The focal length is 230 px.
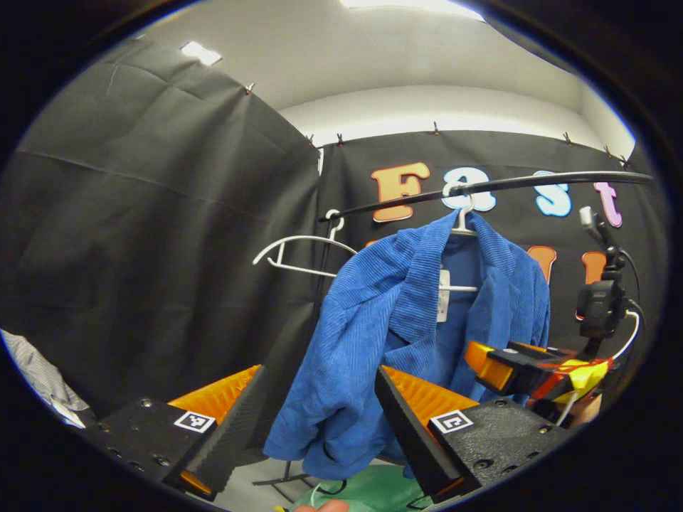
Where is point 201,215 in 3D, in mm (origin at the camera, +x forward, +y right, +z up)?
(657, -472, 161)

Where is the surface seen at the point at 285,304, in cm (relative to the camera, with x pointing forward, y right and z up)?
(101.6, -25.8, -25.5)

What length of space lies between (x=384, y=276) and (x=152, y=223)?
2.208 ft

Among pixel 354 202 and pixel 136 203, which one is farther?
pixel 354 202

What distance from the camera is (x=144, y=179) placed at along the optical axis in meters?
0.46

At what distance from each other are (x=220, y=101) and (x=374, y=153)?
0.79 m

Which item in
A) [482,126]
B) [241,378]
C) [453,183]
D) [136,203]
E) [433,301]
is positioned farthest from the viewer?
[482,126]

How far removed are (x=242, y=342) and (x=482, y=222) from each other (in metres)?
0.92

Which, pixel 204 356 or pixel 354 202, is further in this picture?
pixel 354 202

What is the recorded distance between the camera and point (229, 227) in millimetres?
763

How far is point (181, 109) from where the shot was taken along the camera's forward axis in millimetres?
483

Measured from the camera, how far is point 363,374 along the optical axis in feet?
0.73

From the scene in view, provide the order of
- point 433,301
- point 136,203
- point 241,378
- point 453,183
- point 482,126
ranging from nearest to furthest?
point 241,378 < point 433,301 < point 453,183 < point 136,203 < point 482,126

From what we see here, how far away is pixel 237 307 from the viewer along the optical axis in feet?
2.60

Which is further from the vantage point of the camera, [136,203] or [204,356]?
[204,356]

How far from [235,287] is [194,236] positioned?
0.28 metres

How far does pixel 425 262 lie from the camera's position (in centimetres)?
27.4

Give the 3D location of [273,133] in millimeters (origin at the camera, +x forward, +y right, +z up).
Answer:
(896, -309, 662)

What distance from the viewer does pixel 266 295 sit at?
92.0 cm

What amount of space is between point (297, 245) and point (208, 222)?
467mm

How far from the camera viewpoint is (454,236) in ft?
1.05

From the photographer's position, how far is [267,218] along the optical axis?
0.93 meters

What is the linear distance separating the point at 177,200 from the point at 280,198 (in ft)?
1.61
